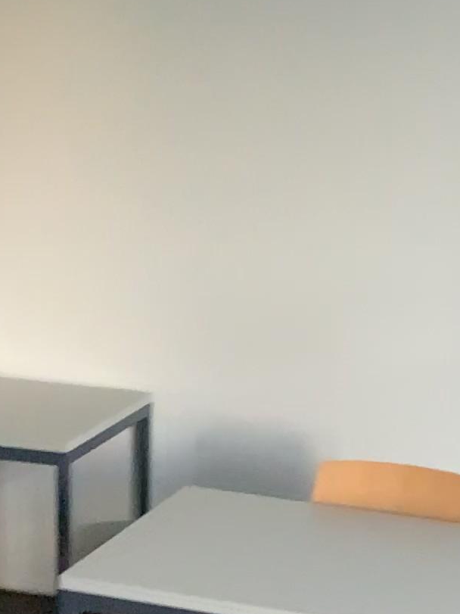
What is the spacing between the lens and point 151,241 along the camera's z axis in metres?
3.68

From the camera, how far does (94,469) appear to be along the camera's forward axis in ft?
12.3

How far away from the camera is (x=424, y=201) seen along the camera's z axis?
11.2 feet

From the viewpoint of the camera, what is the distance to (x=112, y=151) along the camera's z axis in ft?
12.1

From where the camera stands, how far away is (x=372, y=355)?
11.5ft

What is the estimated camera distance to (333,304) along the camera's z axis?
3.53 meters

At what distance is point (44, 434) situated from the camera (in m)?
3.40

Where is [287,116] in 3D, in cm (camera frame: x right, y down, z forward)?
(17, -54, 349)

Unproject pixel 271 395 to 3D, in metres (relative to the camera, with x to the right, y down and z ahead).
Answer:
(0.12, 0.27, 3.63)

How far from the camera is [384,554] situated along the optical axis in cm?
247

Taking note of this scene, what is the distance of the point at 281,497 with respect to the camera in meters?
3.63
